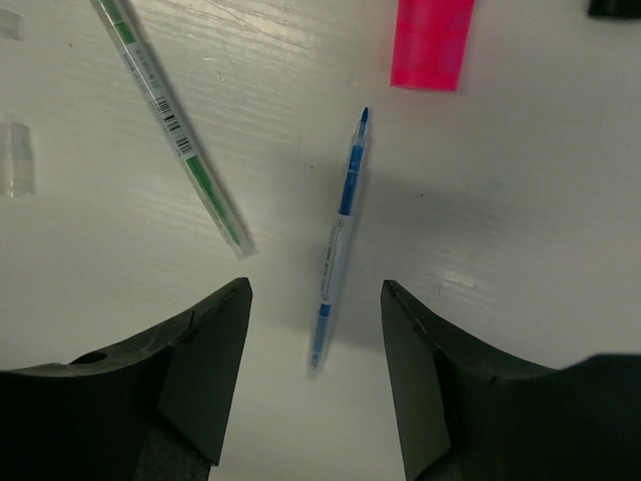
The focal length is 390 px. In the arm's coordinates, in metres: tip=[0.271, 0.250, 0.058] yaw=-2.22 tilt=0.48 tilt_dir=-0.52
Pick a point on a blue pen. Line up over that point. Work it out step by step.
Blue pen: pixel (337, 255)
Spot straight below the gripper: (324, 242)
Offset right in the picture ≈ 0.006 m
Offset up in the picture ≈ -0.007 m
Picture right, in the arm's axes = (cos(yaw), sin(yaw)) = (cos(-2.22), sin(-2.22)) = (-0.605, -0.797)
Picture up, in the arm's axes = (-sin(yaw), cos(yaw)) = (0.797, -0.605)
Move = offset right × picture right + offset up × picture up = 0.006 × (-0.605, -0.797) + (-0.007) × (0.797, -0.605) = (-0.009, -0.001) m
Target = tip + move = (0.271, 0.250) + (-0.009, -0.001) = (0.262, 0.249) m
Distance to move = √((-0.009)² + (-0.001)²) = 0.009 m
Lined up to begin with (within 0.02 m)? 0.009 < 0.02, so yes
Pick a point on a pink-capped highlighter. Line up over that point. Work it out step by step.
Pink-capped highlighter: pixel (433, 27)
Spot straight below the gripper: (324, 242)
Offset right in the picture ≈ 0.040 m
Offset up in the picture ≈ 0.091 m
Picture right, in the arm's axes = (cos(yaw), sin(yaw)) = (cos(-2.22), sin(-2.22)) = (-0.605, -0.797)
Picture up, in the arm's axes = (-sin(yaw), cos(yaw)) = (0.797, -0.605)
Move = offset right × picture right + offset up × picture up = 0.040 × (-0.605, -0.797) + 0.091 × (0.797, -0.605) = (0.048, -0.087) m
Target = tip + move = (0.271, 0.250) + (0.048, -0.087) = (0.319, 0.163) m
Distance to move = √(0.048² + (-0.087)²) = 0.099 m
Lined up to begin with (within 0.02 m)? 0.099 ≥ 0.02, so no
